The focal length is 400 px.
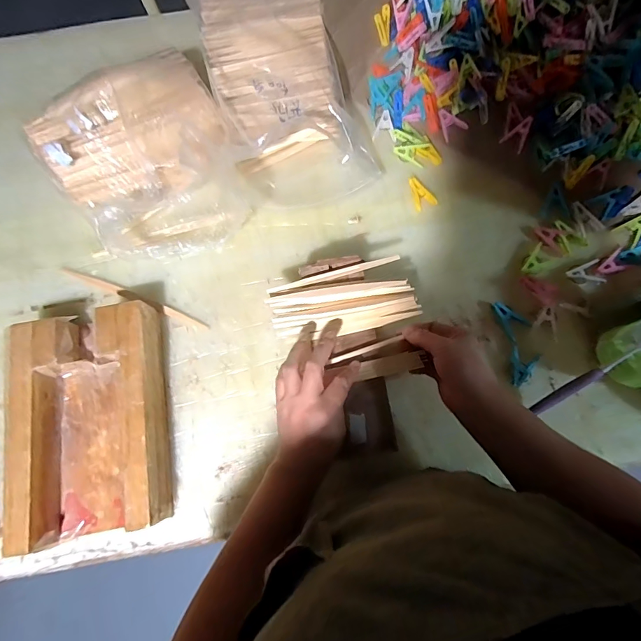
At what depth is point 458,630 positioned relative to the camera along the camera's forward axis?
184 mm

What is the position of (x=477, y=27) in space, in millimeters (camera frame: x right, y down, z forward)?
(246, -457, 611)

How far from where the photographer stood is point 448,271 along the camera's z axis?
1.890 feet

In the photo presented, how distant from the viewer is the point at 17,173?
25.65 inches

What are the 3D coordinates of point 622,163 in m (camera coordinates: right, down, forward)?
(0.457, -0.238, 0.582)

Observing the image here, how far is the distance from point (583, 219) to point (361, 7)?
1.512ft

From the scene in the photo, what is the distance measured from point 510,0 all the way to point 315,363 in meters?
0.628

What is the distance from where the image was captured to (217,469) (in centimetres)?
51.9

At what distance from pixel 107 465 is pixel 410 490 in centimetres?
40.9

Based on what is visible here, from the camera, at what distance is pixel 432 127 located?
0.615m

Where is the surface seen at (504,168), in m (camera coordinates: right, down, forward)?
(0.282, -0.233, 0.599)

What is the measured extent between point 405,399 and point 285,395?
6.93 inches

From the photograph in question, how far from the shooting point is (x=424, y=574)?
0.695 ft

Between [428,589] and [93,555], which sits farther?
[93,555]

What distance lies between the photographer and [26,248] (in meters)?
0.620

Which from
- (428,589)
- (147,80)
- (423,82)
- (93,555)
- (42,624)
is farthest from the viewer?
(42,624)

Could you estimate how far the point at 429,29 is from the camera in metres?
0.634

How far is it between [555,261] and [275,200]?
42.2 centimetres

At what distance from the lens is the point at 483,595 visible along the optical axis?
0.194 meters

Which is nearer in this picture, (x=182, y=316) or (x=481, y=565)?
(x=481, y=565)

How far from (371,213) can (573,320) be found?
12.69 inches

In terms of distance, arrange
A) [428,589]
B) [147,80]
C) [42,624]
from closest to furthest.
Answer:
1. [428,589]
2. [147,80]
3. [42,624]

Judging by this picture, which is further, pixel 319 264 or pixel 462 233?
pixel 462 233
